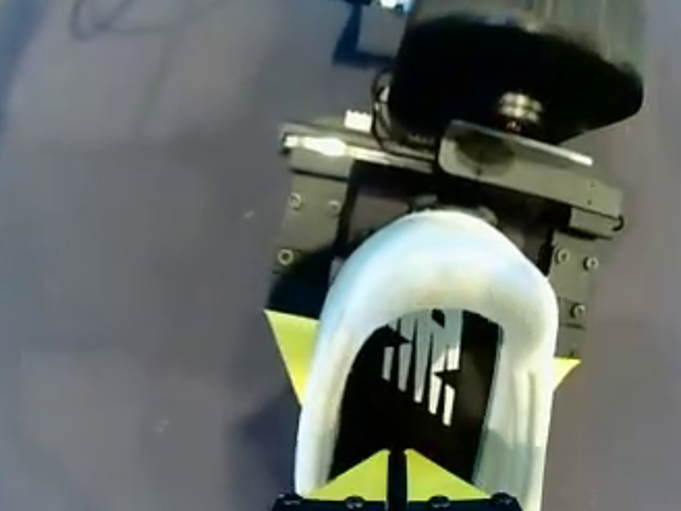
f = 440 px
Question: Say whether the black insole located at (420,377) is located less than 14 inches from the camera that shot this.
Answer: yes

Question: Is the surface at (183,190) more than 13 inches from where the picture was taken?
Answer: no

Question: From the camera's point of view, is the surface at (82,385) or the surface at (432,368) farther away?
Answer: Farther: the surface at (82,385)

